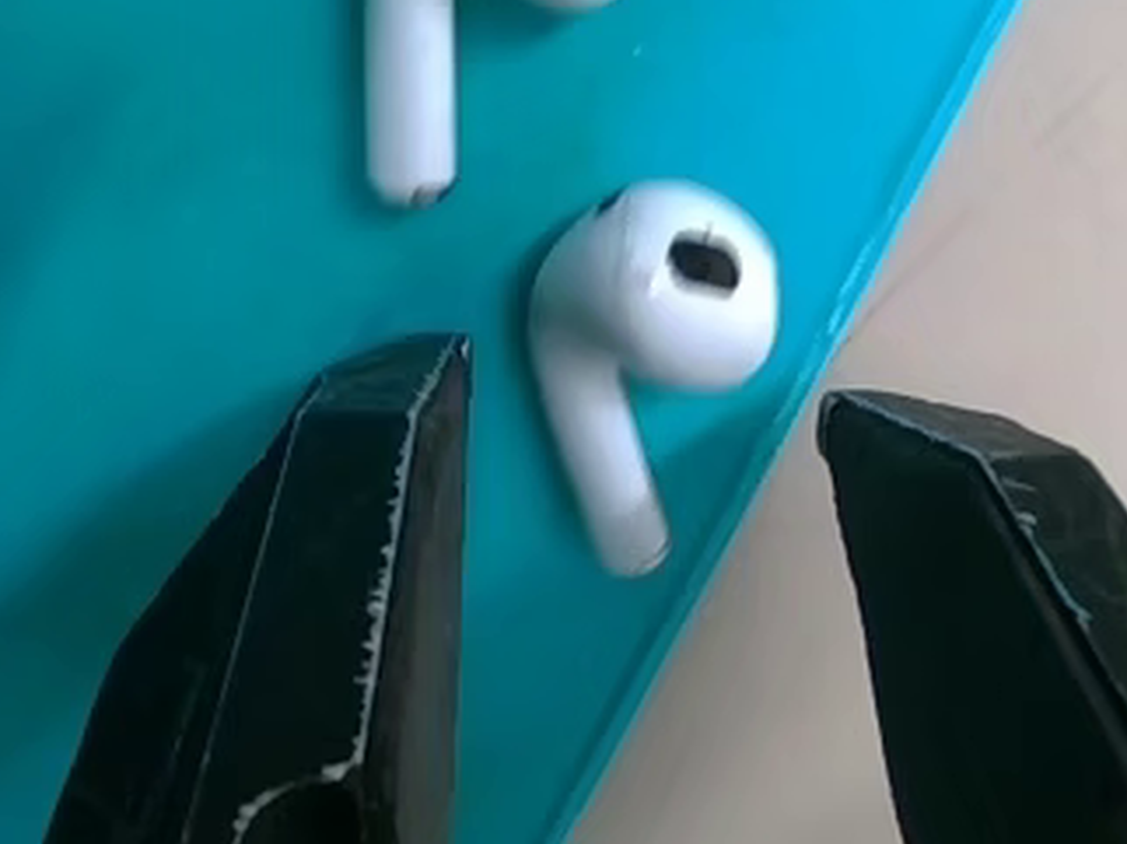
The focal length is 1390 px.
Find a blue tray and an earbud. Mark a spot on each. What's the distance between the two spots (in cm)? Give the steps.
Blue tray: at (71, 236), depth ≈ 8.7 cm
Earbud: at (656, 288), depth ≈ 9.5 cm
Gap in the image plane ≈ 3.8 cm
Depth gap = 9.5 − 8.7 = 0.8 cm
Straight-line distance = √(gap in the image plane² + depth gap²) = √(3.8² + 0.8²) = 3.9 cm
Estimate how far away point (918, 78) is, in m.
0.11
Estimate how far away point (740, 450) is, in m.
0.12
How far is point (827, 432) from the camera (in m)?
0.11
